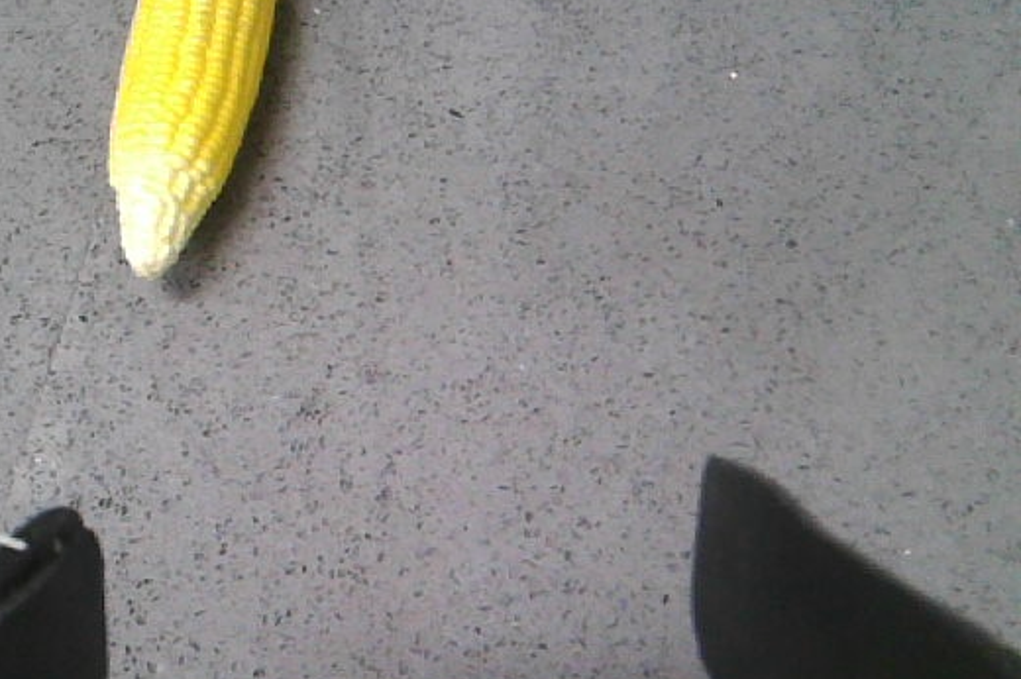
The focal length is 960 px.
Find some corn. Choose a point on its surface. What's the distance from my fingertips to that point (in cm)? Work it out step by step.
Where the fingertips would meet: pixel (411, 570), depth ~ 11.7 cm
Corn: pixel (199, 42), depth ~ 32.4 cm
Ahead = object depth - fingertip depth = 32.4 - 11.7 = 20.7 cm
Right of the fingertips ~ -6.5 cm
Down from the fingertips ~ -12.0 cm
Distance = sqrt(ahead**2 + right**2 + down**2) = sqrt(20.7**2 + (-6.5)**2 + (-12.0)**2) = 24.8 cm
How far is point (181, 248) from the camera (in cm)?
30.6
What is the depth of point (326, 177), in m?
0.35
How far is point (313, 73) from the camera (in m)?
0.38
